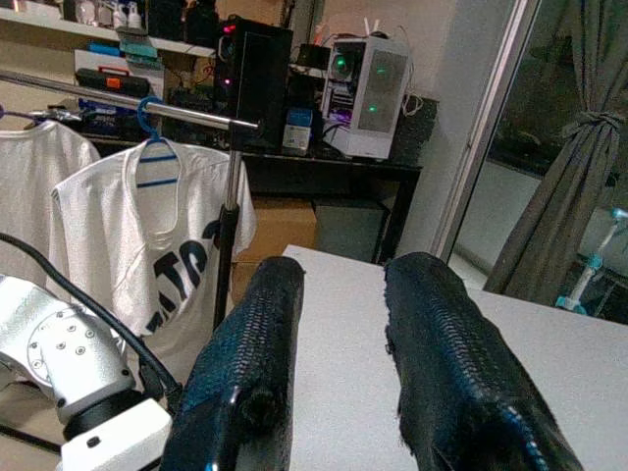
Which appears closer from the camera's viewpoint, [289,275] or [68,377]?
[289,275]

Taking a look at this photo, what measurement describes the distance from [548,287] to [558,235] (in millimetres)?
176

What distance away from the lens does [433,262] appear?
3.68 inches

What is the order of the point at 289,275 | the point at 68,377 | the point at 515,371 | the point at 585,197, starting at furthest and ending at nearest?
the point at 585,197 → the point at 68,377 → the point at 289,275 → the point at 515,371

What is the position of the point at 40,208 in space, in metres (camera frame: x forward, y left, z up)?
(0.765, 0.531, 0.042)

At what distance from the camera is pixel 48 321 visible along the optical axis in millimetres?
278

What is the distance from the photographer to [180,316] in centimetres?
88.2

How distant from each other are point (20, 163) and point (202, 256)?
37.5 cm

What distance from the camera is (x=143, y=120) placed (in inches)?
28.90

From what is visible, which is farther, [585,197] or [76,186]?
[585,197]

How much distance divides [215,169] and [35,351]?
59.3cm

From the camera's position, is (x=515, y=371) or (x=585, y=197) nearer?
(x=515, y=371)

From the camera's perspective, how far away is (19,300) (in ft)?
0.909

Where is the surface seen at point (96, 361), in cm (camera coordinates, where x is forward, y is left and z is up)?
(26.9, 14.9, -9.0)

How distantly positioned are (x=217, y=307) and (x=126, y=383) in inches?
22.40

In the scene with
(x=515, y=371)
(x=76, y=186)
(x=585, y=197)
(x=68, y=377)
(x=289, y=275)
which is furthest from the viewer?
(x=585, y=197)

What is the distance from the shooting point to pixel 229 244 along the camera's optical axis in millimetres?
782

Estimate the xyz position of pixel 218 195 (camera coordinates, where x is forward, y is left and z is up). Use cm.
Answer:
(83.9, 20.4, 7.3)

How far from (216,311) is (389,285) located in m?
0.784

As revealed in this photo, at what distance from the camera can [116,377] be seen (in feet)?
0.884

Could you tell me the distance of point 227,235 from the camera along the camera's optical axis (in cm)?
77.5

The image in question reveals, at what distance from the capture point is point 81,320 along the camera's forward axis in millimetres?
286

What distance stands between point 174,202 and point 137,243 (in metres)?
0.108
